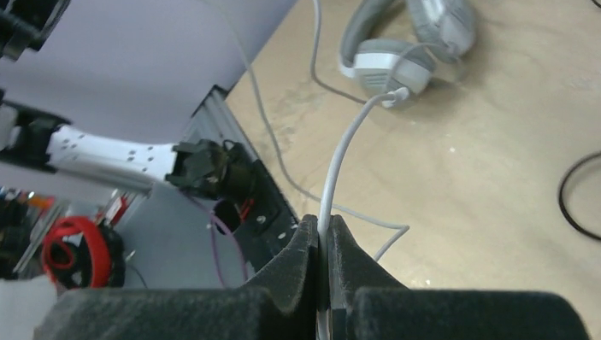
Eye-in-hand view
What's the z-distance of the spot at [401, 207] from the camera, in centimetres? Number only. 47.9
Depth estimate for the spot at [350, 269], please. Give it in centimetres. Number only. 8.5
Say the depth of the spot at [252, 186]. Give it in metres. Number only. 0.660
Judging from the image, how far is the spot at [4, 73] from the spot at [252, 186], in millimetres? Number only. 468
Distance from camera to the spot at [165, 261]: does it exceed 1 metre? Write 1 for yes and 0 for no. 0
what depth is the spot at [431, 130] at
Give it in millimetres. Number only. 482
